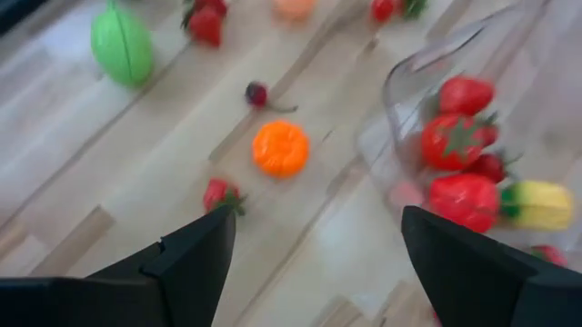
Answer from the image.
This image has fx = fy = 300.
Tell me how far into the scene the orange pumpkin at (x=282, y=141) sits, measured from the camera.
A. 10 inches
B. 6 inches
Answer: A
distance from camera to the red tomato at (x=451, y=143)?
A. 7 inches
B. 10 inches
Answer: B
How about the orange pumpkin at (x=282, y=141), does it exceed 1 inch across?
A. Yes
B. No
Answer: A
what's the real distance the red tomato at (x=451, y=143) to the orange pumpkin at (x=282, y=141)
A. 6 inches
B. 26 inches
C. 16 inches
D. 10 inches
Answer: A
Give me the range from the camera to the red toy strawberry at (x=221, y=194).
A. 20 inches
B. 5 inches
C. 10 inches
Answer: C
